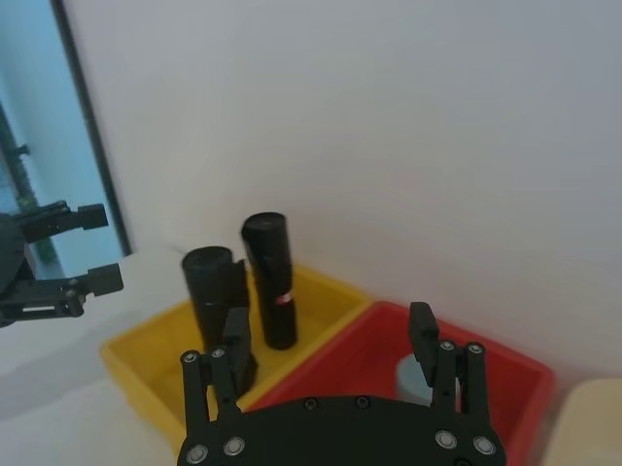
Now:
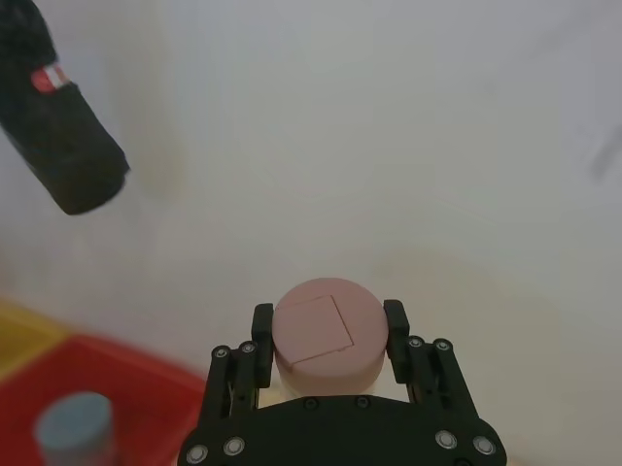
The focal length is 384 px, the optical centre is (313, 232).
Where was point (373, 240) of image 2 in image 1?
out of view
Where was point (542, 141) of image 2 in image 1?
out of view
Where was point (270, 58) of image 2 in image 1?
out of view
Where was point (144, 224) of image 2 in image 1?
[475, 199]
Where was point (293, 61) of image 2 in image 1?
out of view
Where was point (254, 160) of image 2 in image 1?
out of view
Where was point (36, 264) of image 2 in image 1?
[344, 240]
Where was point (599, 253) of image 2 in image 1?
out of view
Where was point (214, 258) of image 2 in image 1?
[562, 233]
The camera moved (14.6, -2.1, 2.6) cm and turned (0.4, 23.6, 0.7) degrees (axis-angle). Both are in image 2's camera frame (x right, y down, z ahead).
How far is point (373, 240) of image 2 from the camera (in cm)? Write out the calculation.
Same point in image 1: out of view, so can't triangulate
Depth by eye ≈ 27.4 cm
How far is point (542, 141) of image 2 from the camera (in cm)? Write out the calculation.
Same point in image 1: out of view, so can't triangulate
Depth by eye ≈ 20.6 cm
